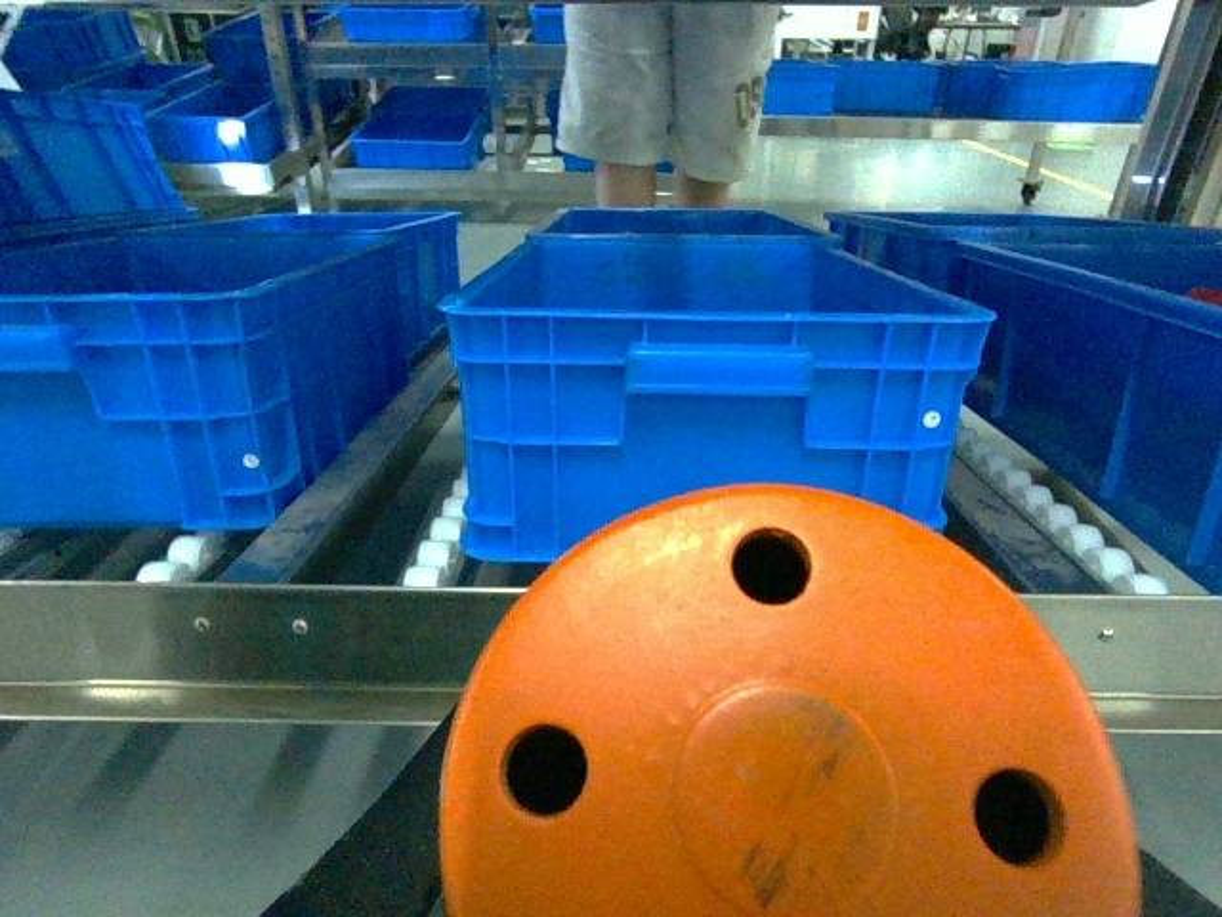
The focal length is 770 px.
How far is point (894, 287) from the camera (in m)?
0.601
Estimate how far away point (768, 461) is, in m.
0.468
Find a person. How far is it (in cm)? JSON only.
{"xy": [669, 86], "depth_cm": 146.4}
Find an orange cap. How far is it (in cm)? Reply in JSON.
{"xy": [787, 726], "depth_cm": 6.9}
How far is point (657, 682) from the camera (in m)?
0.072
